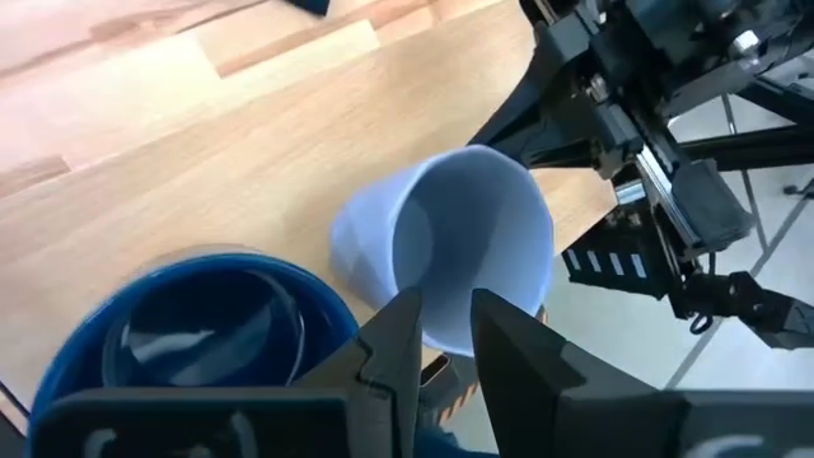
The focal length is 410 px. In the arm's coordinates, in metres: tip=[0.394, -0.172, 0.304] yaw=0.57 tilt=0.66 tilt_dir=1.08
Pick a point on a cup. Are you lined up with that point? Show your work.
Cup: at (445, 229)
Where the gripper would land if it went straight down: (267, 254)
Gap right in the image ≈ 0.083 m
Gap up in the image ≈ 0.016 m
Image right, in the arm's axes = (cos(yaw), sin(yaw)) = (cos(0.57), sin(0.57)) = (0.842, 0.540)
Image up, in the arm's axes = (-sin(yaw), cos(yaw)) = (-0.540, 0.842)
Move = gap right · image right + gap up · image up = 0.083 · (0.842, 0.540) + 0.016 · (-0.540, 0.842) = (0.061, 0.058) m
Goal = tip + move = (0.394, -0.172) + (0.061, 0.058) = (0.455, -0.114) m
Distance to move = √(0.061² + 0.058²) = 0.084 m
Lined up (within 0.02 m)? 0.084 ≥ 0.02, so no
